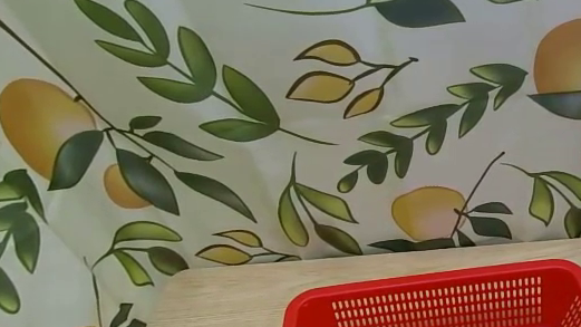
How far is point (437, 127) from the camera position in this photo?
0.60m

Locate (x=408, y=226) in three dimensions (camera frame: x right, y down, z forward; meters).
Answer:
(0.167, 0.102, 0.728)

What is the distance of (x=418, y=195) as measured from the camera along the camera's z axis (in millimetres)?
684

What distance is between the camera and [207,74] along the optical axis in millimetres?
607

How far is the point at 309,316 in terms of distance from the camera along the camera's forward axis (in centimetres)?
60.6

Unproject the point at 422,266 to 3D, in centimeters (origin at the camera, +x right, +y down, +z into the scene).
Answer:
(18.8, 16.7, 72.8)

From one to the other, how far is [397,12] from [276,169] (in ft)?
0.93

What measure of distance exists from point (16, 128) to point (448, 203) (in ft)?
1.62

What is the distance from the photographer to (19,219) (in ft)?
1.91

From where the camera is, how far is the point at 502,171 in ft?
2.07

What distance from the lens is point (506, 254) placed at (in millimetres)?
696

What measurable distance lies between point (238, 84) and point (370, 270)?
353 mm

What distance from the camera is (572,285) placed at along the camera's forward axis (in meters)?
0.52

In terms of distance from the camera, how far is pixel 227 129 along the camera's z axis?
65.4 cm

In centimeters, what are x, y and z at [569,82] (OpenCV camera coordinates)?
(30.4, -10.1, 52.2)
